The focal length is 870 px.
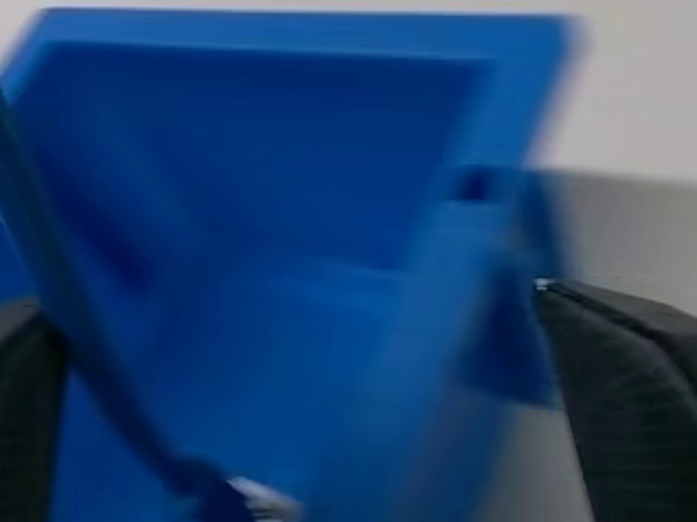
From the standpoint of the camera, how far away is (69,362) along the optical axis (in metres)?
0.09

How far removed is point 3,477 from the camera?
70 mm

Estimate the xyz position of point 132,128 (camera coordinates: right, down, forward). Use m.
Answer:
(-0.054, -0.033, 0.210)

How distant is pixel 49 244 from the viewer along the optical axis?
80mm

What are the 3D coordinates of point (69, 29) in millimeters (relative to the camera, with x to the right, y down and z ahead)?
(-65, -54, 192)

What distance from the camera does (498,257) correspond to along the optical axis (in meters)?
0.14

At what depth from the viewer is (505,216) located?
137mm

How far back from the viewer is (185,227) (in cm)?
23.5

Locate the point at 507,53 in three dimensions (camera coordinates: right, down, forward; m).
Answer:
(0.026, -0.035, 0.150)

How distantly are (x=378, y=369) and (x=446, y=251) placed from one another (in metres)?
0.02

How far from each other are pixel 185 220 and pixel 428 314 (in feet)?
0.39

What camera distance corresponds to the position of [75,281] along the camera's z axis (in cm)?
8.6

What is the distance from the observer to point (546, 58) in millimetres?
147

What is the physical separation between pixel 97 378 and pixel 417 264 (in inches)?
2.27

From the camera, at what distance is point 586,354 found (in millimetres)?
94

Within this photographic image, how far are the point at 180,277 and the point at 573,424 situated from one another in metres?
0.16
